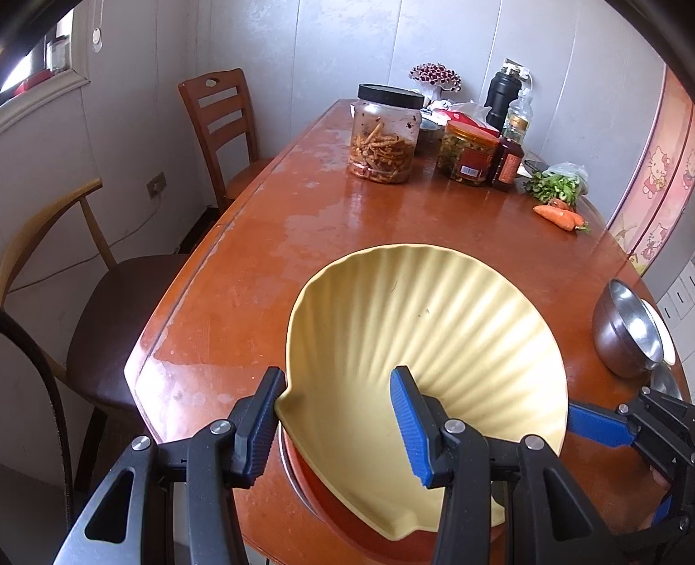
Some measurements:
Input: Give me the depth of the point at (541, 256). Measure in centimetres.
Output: About 32.2cm.
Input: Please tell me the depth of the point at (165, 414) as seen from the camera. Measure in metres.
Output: Somewhere near 0.139m.
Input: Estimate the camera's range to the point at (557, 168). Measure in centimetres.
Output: Somewhere near 56.7cm.
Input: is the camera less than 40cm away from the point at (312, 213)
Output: Yes
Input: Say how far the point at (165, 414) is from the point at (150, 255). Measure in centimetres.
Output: My estimate is 109.6cm.
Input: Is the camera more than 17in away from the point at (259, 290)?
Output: No
